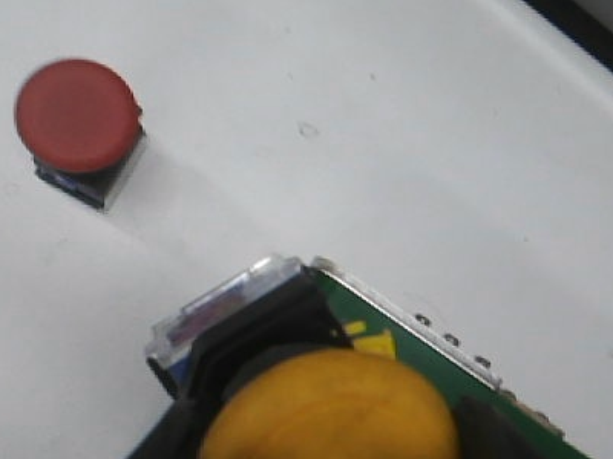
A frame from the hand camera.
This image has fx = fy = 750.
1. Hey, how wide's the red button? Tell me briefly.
In reality, the red button is 3.7cm wide.
